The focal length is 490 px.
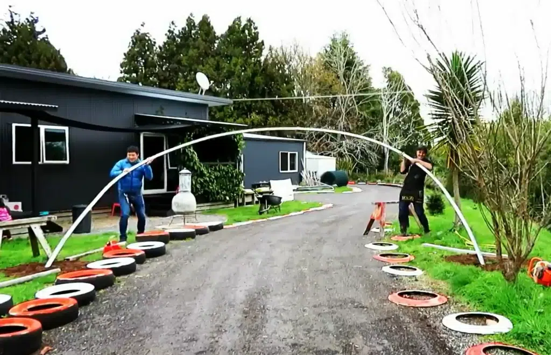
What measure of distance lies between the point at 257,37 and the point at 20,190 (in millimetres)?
26533

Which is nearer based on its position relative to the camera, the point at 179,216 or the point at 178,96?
the point at 179,216

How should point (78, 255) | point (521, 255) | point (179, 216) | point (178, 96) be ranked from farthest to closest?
1. point (178, 96)
2. point (179, 216)
3. point (78, 255)
4. point (521, 255)

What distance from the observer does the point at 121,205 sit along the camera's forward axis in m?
7.84

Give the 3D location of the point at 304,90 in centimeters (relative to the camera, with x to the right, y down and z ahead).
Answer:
(202, -599, 3394)

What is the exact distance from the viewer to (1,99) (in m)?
10.3

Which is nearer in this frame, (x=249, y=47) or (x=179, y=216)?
(x=179, y=216)

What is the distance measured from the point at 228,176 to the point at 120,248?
23.3ft

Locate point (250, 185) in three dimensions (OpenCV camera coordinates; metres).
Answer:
(-1.05, 0.34, 20.66)

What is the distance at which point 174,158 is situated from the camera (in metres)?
14.6

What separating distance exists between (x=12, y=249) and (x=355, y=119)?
28226 mm

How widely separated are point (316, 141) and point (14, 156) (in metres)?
24.4

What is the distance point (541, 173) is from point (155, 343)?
4.44 metres

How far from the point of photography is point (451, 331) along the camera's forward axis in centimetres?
392

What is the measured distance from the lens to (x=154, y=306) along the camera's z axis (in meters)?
4.73

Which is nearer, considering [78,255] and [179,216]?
[78,255]

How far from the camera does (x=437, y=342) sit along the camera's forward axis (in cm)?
370

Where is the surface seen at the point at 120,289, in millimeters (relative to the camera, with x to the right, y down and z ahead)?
(-1685, 1215, 5355)

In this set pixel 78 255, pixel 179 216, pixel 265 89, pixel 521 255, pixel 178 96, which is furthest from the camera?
pixel 265 89

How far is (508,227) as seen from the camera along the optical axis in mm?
4852

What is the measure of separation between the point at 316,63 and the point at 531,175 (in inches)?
1205

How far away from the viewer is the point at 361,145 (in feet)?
109

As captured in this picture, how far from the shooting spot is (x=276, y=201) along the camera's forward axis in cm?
1280
